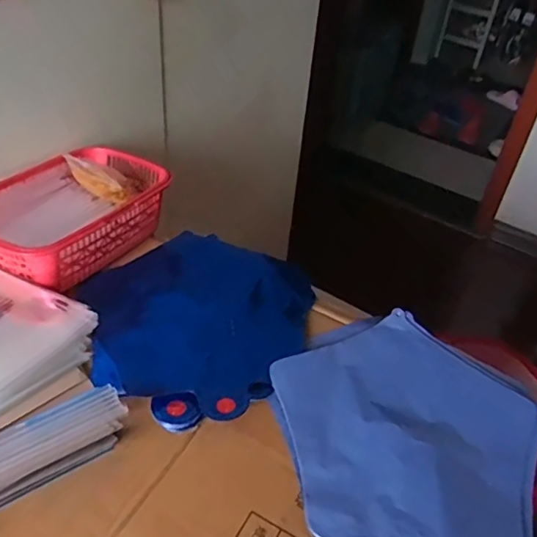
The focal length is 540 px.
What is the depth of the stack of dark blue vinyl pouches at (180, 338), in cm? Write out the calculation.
Edges: (74, 295), (315, 295)
Physical span ≈ 25.1 cm
Span in pixels = 315 − 74 = 241 px
Distance = focal length × physical span ÷ span in pixels = 540 × 25.1 ÷ 241 = 56.2 cm
